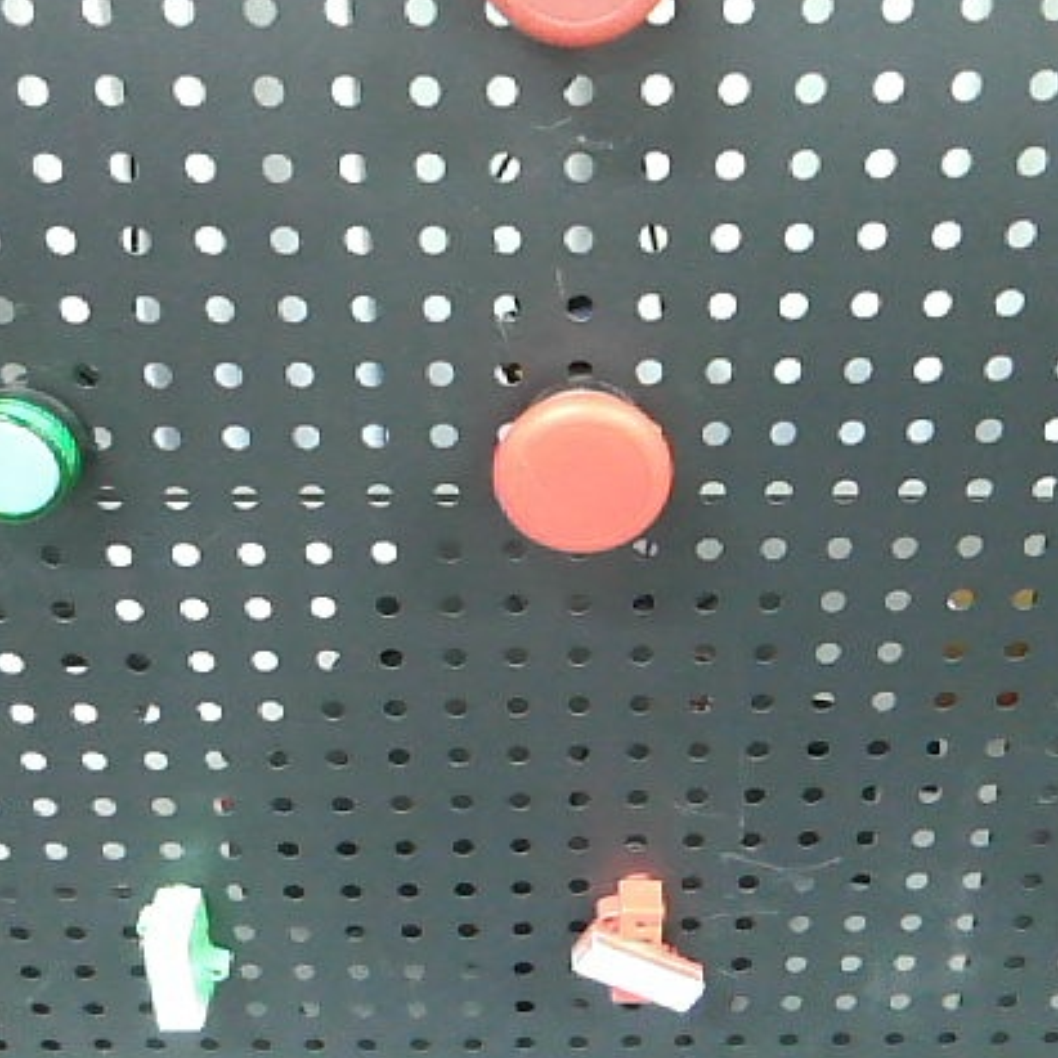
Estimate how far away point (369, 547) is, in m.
0.306
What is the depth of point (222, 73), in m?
0.257
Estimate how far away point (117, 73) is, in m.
0.257
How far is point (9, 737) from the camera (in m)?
0.332
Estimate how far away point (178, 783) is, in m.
0.339
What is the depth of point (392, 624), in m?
0.316
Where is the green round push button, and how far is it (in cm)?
(9, 456), 28.1 cm
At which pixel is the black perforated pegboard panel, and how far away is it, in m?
(312, 498), 0.299 m
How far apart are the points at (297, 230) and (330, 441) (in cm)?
5.1
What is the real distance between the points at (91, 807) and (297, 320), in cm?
15.6
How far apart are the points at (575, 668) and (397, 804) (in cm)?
6.5
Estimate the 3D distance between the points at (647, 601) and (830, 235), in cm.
10.0
